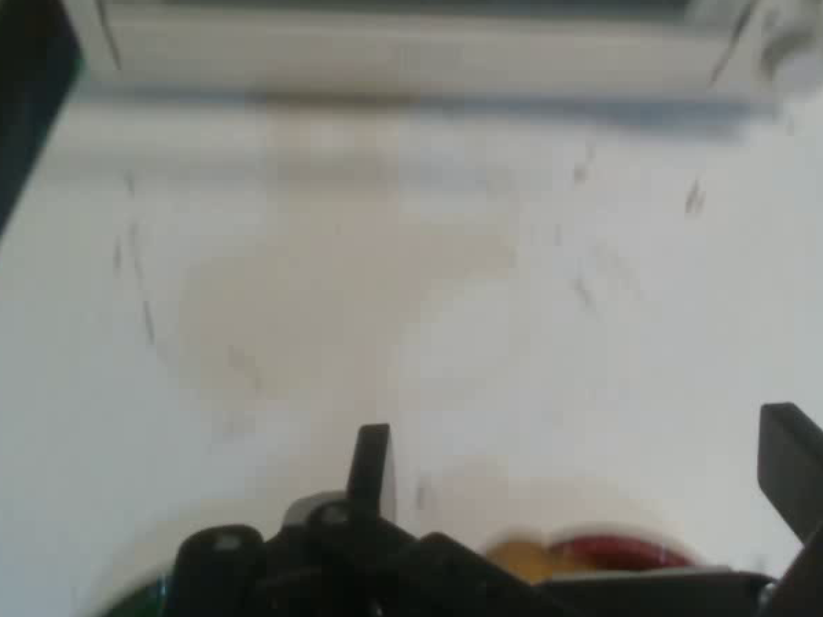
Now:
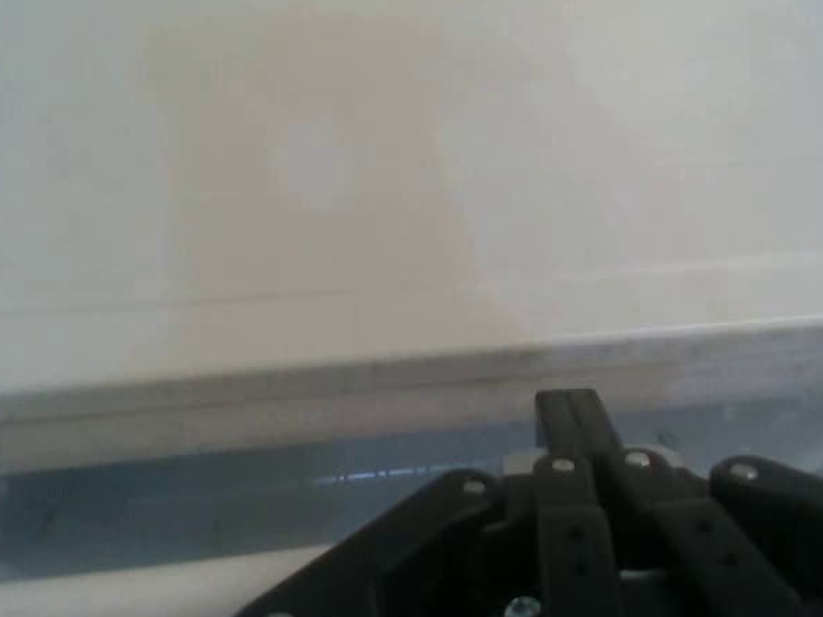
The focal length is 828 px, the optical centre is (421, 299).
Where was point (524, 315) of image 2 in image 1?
out of view
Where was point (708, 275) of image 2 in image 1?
out of view
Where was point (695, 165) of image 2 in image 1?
out of view
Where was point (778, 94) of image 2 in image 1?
out of view
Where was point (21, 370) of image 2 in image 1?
out of view
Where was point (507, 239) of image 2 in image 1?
out of view
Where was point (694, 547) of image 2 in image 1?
on the gripper
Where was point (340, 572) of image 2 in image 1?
on the gripper
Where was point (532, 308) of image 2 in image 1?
out of view
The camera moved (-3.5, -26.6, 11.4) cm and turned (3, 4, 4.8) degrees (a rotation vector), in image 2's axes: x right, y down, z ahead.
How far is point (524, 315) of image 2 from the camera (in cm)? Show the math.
In image 1: out of view, so can't triangulate
Depth ≈ 22.2 cm
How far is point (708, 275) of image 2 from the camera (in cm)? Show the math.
In image 1: out of view, so can't triangulate
Depth ≈ 23.3 cm
